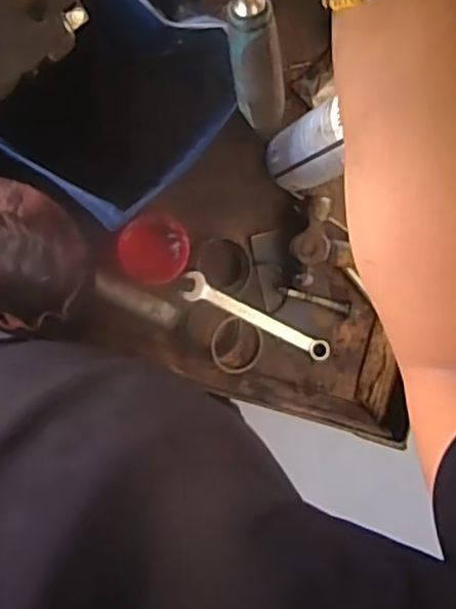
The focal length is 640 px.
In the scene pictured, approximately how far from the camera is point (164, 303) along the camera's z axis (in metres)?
0.622

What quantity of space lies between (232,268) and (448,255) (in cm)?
33.9

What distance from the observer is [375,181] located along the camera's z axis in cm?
32.6

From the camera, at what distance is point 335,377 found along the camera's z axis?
687 millimetres

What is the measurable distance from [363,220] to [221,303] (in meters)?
0.306

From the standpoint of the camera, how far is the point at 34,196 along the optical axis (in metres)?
0.537

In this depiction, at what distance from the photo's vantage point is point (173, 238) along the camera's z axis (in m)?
0.591

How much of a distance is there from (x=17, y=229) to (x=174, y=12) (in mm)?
244

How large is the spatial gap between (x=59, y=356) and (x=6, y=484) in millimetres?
144

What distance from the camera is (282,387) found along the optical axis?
0.677 meters

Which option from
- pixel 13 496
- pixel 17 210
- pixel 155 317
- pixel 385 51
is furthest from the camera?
pixel 155 317

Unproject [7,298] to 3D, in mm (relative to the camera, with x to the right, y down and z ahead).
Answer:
(-205, -5, 574)

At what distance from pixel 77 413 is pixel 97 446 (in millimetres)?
39

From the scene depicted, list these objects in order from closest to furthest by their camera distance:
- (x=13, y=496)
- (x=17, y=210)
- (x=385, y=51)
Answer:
(x=385, y=51) < (x=13, y=496) < (x=17, y=210)

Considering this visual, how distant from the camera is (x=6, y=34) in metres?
0.217

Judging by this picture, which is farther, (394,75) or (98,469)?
(98,469)

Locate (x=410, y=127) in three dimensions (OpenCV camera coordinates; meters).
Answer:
(0.083, -0.082, 0.298)

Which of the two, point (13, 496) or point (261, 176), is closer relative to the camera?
point (13, 496)

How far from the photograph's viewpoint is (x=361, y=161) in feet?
1.081

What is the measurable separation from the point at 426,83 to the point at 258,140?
38.4 cm

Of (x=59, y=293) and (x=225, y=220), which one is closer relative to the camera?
(x=59, y=293)

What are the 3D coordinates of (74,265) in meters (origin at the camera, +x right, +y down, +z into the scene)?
(-0.143, -0.037, 0.581)

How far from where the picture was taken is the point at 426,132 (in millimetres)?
296
